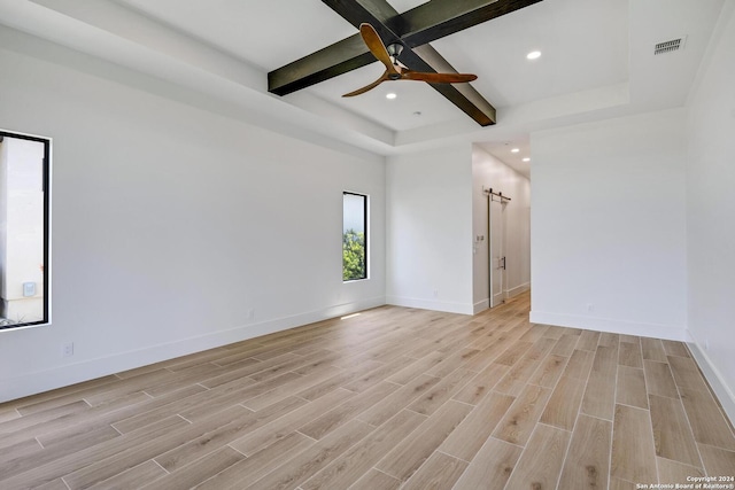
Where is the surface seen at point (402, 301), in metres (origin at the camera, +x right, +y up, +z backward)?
(0.69, -1.11, -6.88)

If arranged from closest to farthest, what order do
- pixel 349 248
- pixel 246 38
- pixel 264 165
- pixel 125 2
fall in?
pixel 125 2
pixel 246 38
pixel 264 165
pixel 349 248

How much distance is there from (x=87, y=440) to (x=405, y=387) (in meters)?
2.31

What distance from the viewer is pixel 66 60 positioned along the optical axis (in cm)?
311

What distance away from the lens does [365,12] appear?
2742 mm

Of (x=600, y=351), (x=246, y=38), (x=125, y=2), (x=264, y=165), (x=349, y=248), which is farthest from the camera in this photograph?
(x=349, y=248)

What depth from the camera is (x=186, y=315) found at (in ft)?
13.0

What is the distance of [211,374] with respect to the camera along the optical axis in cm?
338

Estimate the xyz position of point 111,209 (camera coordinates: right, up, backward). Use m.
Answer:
(-2.48, 0.35, -3.38)

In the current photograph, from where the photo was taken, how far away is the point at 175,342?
3.84 metres

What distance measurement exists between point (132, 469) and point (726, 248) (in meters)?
4.36

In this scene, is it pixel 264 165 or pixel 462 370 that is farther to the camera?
pixel 264 165

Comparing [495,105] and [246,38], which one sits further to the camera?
[495,105]

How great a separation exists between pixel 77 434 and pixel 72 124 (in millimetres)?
2606

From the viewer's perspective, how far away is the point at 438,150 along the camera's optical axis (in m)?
6.50

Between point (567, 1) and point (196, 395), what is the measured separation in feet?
14.8

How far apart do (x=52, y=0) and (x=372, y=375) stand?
13.1ft

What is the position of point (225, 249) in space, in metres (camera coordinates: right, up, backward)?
(-1.76, -0.06, -4.33)

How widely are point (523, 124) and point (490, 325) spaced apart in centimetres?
305

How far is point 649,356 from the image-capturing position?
12.8ft

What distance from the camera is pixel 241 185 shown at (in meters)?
4.51

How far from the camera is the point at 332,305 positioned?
5.87m

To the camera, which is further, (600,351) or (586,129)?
(586,129)
